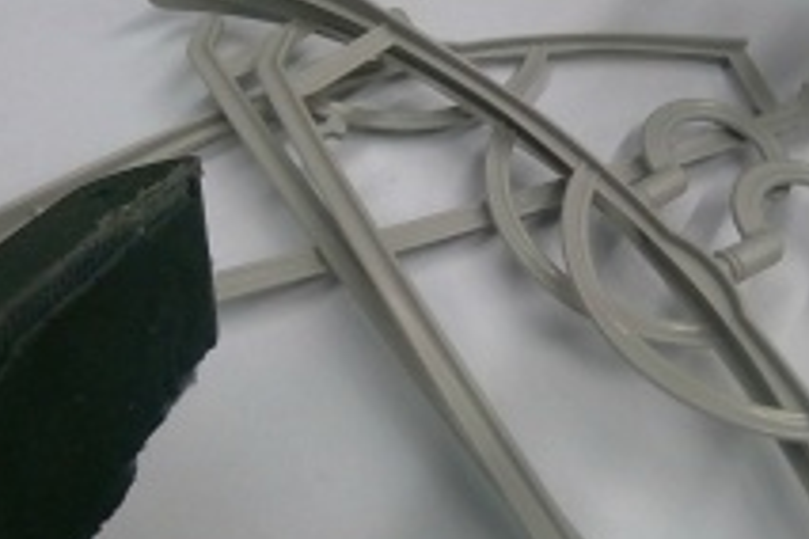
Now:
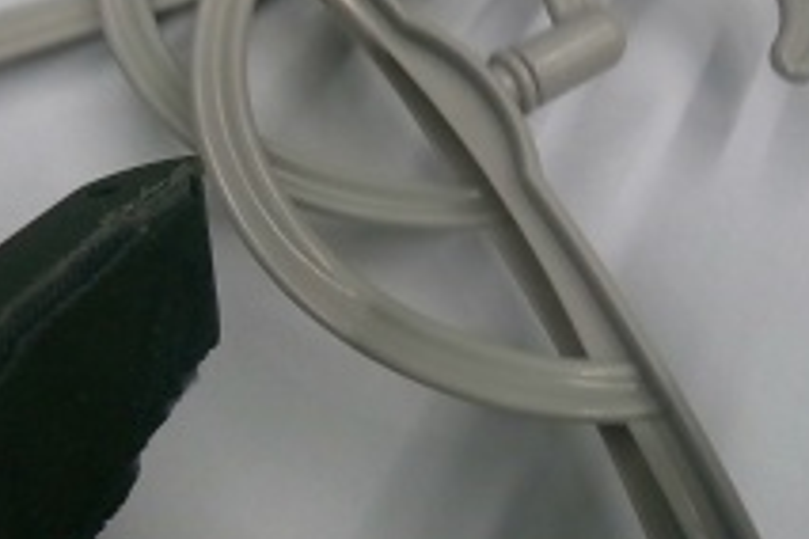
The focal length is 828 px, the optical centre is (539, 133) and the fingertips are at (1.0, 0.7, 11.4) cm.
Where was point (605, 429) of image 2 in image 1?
[787, 447]
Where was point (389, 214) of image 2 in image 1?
[658, 336]
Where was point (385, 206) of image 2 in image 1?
[655, 332]
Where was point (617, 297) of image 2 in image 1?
[796, 377]
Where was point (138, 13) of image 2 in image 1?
[513, 217]
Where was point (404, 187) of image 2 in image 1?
[657, 323]
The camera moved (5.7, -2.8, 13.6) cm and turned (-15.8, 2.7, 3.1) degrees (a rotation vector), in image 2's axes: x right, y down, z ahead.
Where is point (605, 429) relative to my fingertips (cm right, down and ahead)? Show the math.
Match in image 1: (787, 447)
Lens distortion: small
Without the rotation = (787, 447) rotated by (15.8, -2.7, -3.1) degrees = (741, 191)
Parallax in y = 191 - 429 = -238 px
Pixels from centre = 191 - 133 = 58 px
Depth = (focal length * move down - pixels from centre * move ahead) / parallax = (828 * (-2.8) - 58 * 13.6) / (-238) = (-2318.4 - 788.8) / (-238) = -3107.2 / (-238) = 13.1 cm
Right of the camera = (x - centre x) * depth / focal length = (605 - 539) * 13.1 / 828 = 1.0 cm
Down from the camera = (y - centre y) * depth / focal length = (429 - 133) * 13.1 / 828 = 4.7 cm
Offset = (right, down, depth) - fingertips = (1.0, 4.7, 13.1) - (1.0, 0.7, 11.4) = (0.0, 4.0, 1.7) cm
Between the fingers? no
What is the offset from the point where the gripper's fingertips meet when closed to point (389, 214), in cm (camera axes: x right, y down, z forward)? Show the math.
Match in image 1: (658, 336)
Lens distortion: small
Without the rotation = (658, 336) rotated by (15.8, -2.7, -3.1) degrees = (620, 98)
Parallax in x = 620 - 389 = 231 px
Pixels from centre = 620 - 539 = 81 px
Depth = (focal length * move right - pixels from centre * move ahead) / parallax = (828 * 5.7 - 81 * 13.6) / 231 = (4719.6 - 1101.6) / 231 = 3618 / 231 = 15.7 cm
Right of the camera = (x - centre x) * depth / focal length = (389 - 539) * 15.7 / 828 = -2.8 cm
Down from the camera = (y - centre y) * depth / focal length = (214 - 133) * 15.7 / 828 = 1.5 cm
Offset = (right, down, depth) - fingertips = (-2.8, 1.5, 15.7) - (1.0, 0.7, 11.4) = (-3.8, 0.8, 4.3) cm
Between the fingers? no
